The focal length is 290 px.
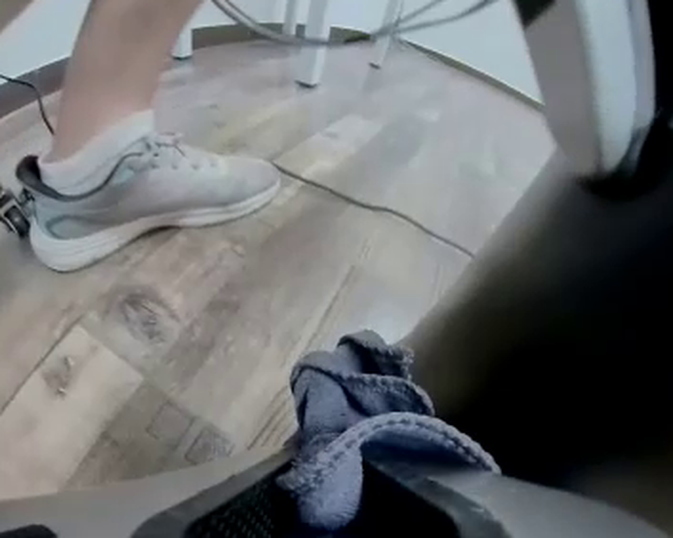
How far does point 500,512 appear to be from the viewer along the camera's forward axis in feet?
0.152

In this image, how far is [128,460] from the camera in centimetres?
15.9

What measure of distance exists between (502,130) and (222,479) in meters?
1.410

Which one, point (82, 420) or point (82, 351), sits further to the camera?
point (82, 351)

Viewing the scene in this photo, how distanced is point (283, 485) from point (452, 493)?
48mm

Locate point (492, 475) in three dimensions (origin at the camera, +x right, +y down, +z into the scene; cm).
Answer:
(4.6, 5.9, 6.5)

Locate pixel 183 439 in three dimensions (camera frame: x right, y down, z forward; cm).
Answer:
(-11.9, 13.0, 18.3)

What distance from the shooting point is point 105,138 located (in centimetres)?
20.6

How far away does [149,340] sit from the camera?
0.747ft

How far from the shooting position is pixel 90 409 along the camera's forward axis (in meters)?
0.174

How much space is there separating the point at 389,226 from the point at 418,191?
0.138 metres

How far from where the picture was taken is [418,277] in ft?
1.188

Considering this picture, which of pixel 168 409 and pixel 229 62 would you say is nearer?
pixel 168 409

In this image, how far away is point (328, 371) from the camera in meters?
0.110

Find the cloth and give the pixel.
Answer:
(361,422)

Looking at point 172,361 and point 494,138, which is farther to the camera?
point 494,138

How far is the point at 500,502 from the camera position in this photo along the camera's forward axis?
0.050 metres

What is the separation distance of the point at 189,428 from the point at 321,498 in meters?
0.176
